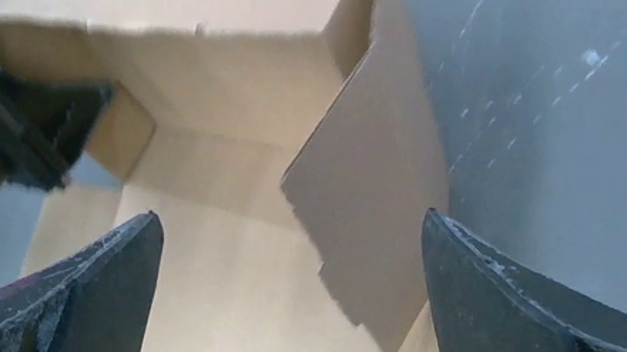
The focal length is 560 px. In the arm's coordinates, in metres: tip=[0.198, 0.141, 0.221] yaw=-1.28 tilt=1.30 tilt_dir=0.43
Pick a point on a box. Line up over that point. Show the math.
Box: at (268, 123)
Spot straight below the gripper: (459, 308)
Gap right in the picture ≈ -0.098 m
Gap up in the picture ≈ 0.115 m
Picture right, in the arm's axes = (cos(yaw), sin(yaw)) = (cos(-1.28), sin(-1.28)) = (0.287, -0.958)
Picture up, in the arm's axes = (-sin(yaw), cos(yaw)) = (0.958, 0.287)
Move = gap right × picture right + gap up × picture up = -0.098 × (0.287, -0.958) + 0.115 × (0.958, 0.287) = (0.082, 0.127) m
New position = tip + move = (0.198, 0.141) + (0.082, 0.127) = (0.280, 0.268) m
Distance to move = √(0.082² + 0.127²) = 0.151 m
Lined up to begin with (within 0.02 m)? 0.151 ≥ 0.02, so no
